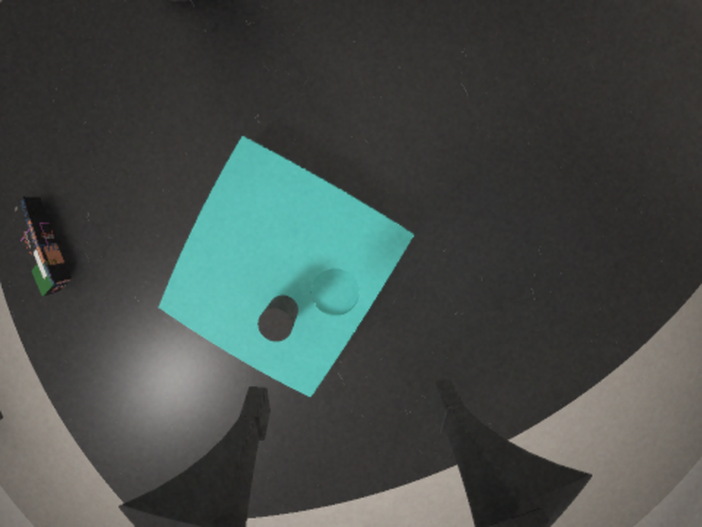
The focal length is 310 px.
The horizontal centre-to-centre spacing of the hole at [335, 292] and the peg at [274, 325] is 0.035 metres.
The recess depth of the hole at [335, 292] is 0.004 metres.
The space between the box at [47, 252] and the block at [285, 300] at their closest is 0.115 metres.
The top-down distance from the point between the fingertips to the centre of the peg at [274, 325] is 0.043 metres.
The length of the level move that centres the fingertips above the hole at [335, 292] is 0.030 metres.
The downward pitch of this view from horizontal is 81°.
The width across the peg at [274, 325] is 0.019 metres.
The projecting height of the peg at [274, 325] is 0.030 metres.
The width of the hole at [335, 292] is 0.030 metres.
